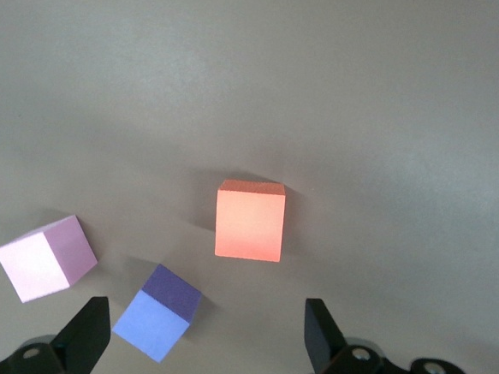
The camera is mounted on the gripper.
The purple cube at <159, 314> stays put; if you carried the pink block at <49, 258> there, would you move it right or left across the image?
right

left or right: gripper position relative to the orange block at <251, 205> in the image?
left

